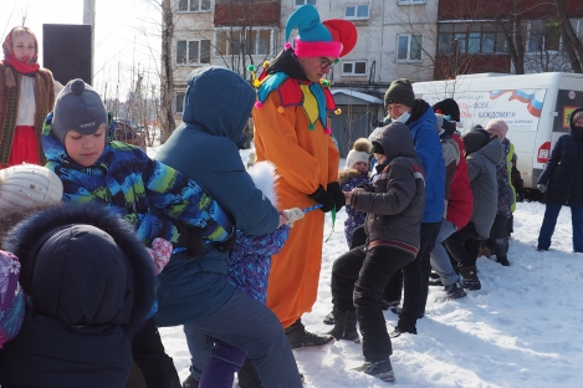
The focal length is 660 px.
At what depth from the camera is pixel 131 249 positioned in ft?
6.26

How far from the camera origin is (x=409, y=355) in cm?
474

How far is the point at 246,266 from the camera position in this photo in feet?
11.1

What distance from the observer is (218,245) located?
9.67 ft

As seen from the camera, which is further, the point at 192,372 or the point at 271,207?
the point at 192,372

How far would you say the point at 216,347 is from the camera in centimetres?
330

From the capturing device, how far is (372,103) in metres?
29.7

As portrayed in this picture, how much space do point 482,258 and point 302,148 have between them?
5079mm

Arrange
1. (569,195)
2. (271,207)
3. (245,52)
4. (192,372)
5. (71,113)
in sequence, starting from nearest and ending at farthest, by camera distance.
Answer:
(71,113), (271,207), (192,372), (569,195), (245,52)

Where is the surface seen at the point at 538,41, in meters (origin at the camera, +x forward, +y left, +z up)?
(29.96, -10.95, 6.74)

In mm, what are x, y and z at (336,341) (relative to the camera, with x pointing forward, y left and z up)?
(4870, -331, -1093)

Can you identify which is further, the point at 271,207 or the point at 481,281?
the point at 481,281

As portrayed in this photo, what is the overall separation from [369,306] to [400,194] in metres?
0.74

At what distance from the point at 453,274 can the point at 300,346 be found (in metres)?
2.57

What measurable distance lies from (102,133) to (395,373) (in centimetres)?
268

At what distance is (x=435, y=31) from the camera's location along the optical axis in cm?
3240

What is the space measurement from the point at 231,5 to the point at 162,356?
1265 inches

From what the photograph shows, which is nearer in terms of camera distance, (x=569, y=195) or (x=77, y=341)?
(x=77, y=341)

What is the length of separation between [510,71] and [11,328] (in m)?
31.1

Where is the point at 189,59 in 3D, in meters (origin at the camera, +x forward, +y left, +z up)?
(34.98, 5.42, 7.16)

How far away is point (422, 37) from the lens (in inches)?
1286

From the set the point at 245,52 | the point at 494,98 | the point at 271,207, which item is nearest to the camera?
the point at 271,207

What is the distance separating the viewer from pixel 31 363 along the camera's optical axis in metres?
1.67
